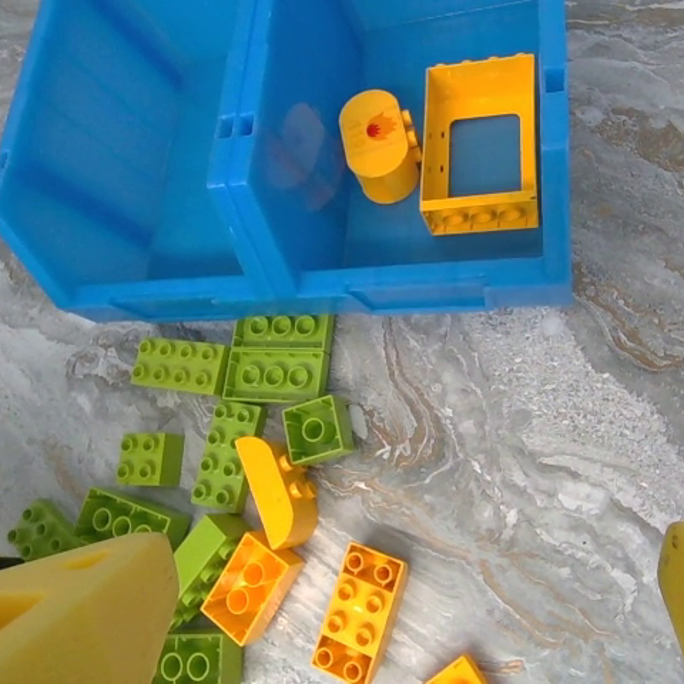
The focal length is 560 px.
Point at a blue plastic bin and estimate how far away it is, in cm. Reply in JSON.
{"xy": [328, 248], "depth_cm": 33.5}
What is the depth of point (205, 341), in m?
0.368
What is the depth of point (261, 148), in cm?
26.5
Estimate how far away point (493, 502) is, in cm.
29.4
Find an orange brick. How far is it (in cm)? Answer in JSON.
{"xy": [252, 587], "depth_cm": 29.8}
